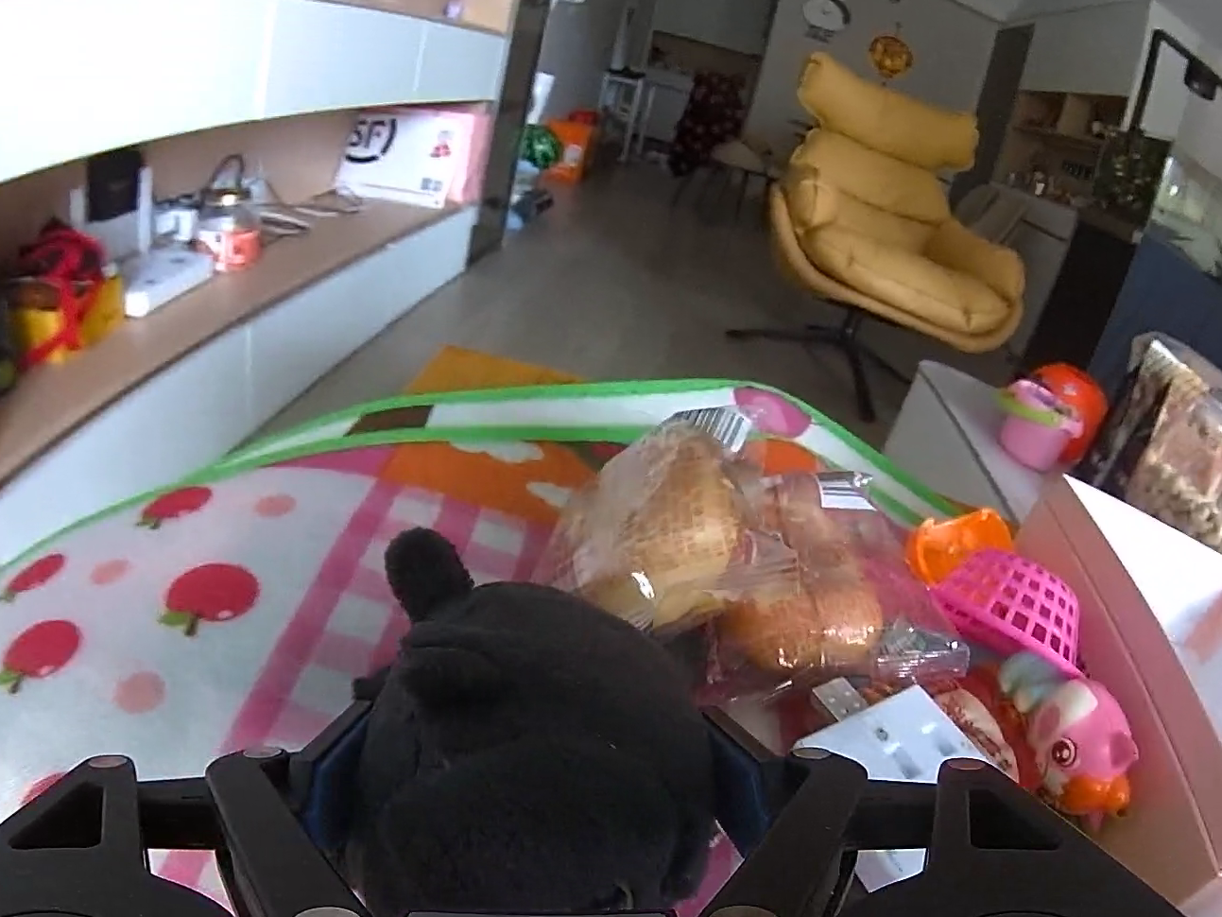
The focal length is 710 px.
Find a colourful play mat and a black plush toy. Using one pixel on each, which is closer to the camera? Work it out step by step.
Colourful play mat: at (174, 607), depth: about 20.0 cm
Black plush toy: at (524, 736), depth: about 10.6 cm
Depths: 10.6 < 20.0
Closer to the camera: black plush toy
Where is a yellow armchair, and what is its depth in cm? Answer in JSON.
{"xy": [882, 199], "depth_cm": 184.4}
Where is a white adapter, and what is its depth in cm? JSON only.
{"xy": [882, 736], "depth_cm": 17.4}
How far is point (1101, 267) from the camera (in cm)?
159.1
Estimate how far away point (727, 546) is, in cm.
19.1
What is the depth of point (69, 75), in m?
0.48
